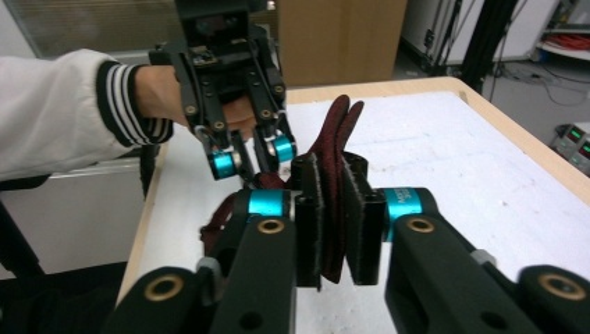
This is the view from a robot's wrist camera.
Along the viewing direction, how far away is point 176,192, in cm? 37.9 cm
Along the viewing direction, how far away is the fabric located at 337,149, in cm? 11.3 cm
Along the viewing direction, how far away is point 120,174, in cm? 144.3 cm
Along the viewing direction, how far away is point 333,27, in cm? 169.7 cm
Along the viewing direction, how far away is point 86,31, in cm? 157.1 cm
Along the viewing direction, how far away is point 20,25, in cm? 149.7 cm
